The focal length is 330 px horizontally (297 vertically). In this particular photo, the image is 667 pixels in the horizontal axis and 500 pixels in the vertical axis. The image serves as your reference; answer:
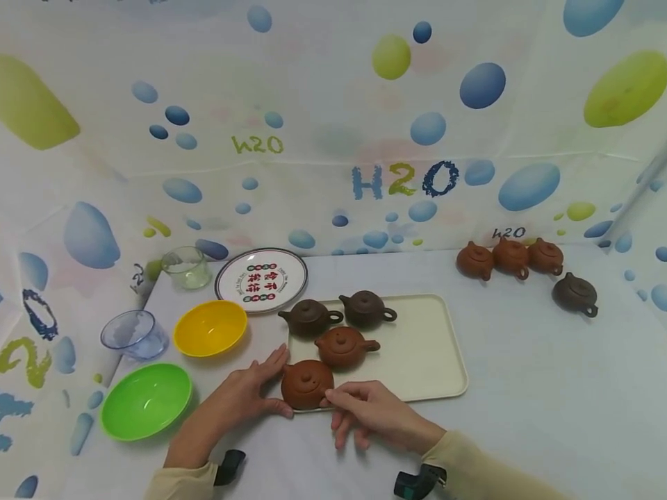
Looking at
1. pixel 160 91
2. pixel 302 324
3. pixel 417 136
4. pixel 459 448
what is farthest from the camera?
pixel 302 324

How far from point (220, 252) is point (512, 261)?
622 millimetres

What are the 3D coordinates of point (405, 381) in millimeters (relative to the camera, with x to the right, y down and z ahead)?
(118, 239, 534)

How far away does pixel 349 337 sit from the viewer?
55.5 cm

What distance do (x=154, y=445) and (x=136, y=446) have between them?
2.4 centimetres

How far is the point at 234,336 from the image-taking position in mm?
583

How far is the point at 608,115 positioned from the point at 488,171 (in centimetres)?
21.0

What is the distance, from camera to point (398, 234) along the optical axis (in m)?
0.72

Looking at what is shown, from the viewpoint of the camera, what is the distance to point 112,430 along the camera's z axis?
0.52 meters

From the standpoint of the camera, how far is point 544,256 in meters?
0.67

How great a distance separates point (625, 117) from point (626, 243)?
1.049ft

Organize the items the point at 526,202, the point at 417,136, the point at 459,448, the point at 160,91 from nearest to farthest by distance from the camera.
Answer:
the point at 459,448 → the point at 160,91 → the point at 417,136 → the point at 526,202

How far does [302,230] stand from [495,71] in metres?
0.46

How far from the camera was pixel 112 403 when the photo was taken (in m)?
0.54

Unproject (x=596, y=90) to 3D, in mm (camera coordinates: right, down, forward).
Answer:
(404, -275, 457)

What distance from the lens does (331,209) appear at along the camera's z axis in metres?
0.66

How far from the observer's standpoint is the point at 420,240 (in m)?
0.72

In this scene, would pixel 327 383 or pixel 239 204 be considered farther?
pixel 239 204

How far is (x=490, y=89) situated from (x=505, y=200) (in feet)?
0.85

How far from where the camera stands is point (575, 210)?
2.144 feet

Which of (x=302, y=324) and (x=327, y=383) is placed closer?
(x=327, y=383)

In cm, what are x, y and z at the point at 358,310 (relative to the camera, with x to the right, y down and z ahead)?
(4.6, 11.9, 59.1)

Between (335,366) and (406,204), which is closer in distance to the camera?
(335,366)
